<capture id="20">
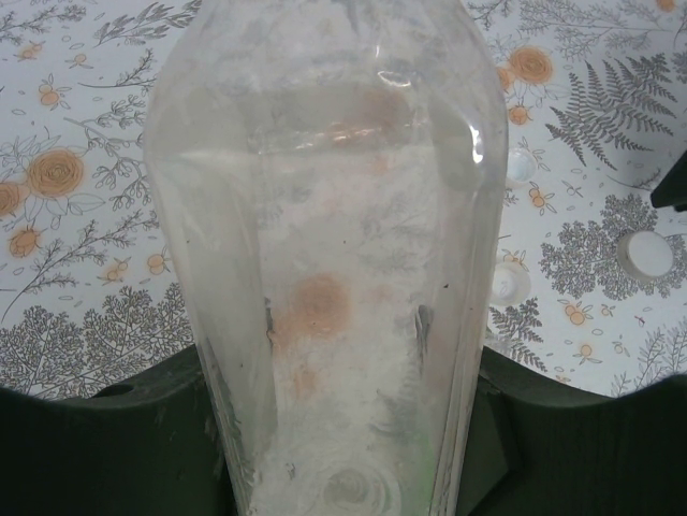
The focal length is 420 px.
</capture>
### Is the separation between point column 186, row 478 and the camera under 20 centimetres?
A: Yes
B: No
A

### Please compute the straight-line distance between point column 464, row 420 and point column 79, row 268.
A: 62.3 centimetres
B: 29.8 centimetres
B

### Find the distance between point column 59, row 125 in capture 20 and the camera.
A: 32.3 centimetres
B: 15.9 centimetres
A

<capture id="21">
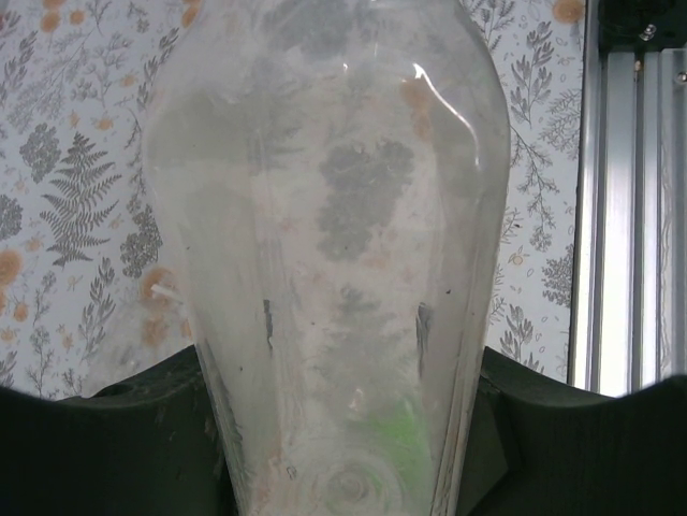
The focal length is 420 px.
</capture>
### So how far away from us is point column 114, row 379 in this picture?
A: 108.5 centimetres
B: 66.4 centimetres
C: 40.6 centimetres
C

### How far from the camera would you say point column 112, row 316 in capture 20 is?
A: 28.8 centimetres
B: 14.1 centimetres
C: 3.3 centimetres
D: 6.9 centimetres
A

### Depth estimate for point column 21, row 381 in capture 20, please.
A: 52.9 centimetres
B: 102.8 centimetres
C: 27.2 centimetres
C

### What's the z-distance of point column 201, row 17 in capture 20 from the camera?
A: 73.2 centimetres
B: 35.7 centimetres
B

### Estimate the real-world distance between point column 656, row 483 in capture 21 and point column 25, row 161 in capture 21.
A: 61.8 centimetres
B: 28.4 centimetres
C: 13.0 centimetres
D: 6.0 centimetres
A

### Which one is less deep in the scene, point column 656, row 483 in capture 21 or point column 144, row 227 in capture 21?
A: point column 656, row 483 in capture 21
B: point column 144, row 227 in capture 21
A

